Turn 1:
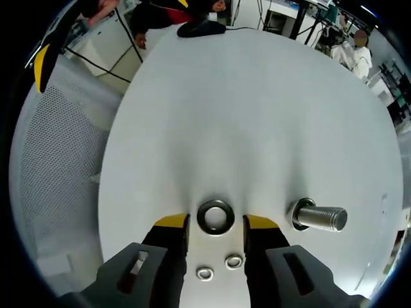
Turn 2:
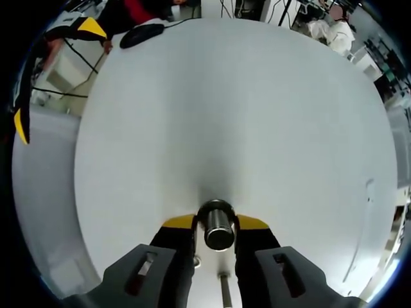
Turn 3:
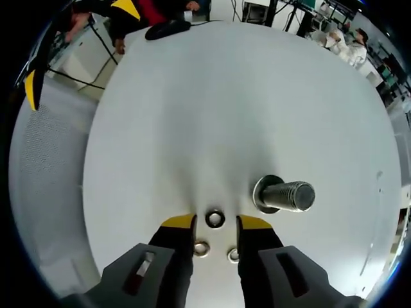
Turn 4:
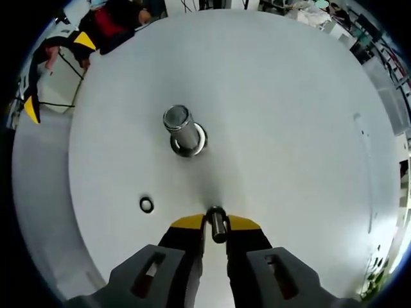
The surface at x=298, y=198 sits thirteen centimetres from the camera.
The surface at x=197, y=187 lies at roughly fourteen centimetres from the camera.
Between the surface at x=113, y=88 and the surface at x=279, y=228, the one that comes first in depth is the surface at x=279, y=228.
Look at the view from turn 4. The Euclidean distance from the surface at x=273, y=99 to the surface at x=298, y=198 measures thirteen centimetres.
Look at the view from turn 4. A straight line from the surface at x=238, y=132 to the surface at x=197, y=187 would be seven centimetres long.
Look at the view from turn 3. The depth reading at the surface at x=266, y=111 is fifteen centimetres.
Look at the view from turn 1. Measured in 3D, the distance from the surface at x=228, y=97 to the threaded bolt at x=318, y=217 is sixteen centimetres.
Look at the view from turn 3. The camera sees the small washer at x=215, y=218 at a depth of twelve centimetres.
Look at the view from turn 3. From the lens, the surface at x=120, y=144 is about fourteen centimetres away.
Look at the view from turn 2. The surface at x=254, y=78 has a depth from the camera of seventeen centimetres.
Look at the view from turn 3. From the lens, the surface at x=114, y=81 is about seventeen centimetres away.
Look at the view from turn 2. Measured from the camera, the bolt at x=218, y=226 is eight centimetres away.
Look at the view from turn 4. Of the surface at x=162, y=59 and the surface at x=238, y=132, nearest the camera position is the surface at x=238, y=132.
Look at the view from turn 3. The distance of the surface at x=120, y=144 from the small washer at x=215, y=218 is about fourteen centimetres.
